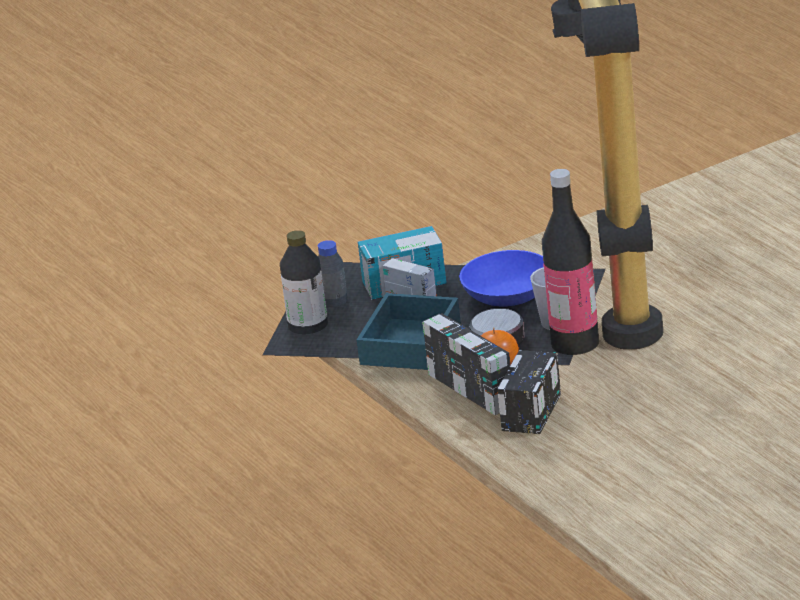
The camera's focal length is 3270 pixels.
Q: How much is the distance from point <457, 540> to the bottle at <569, 274>?
A: 0.89 m
Q: From the viewpoint of this shot, is the bottle at <569, 274> under 4 m away? Return a boolean.
A: false
Q: What distance is there between the box at <408, 278> and the bowl at <501, 277>?
A: 0.17 m
Q: the camera and point <628, 302> more than 10 m apart? Return a boolean.
A: false
Q: If you stretched a string from point <631, 262> straight to point <778, 400>, how long would it be?
A: 0.32 m
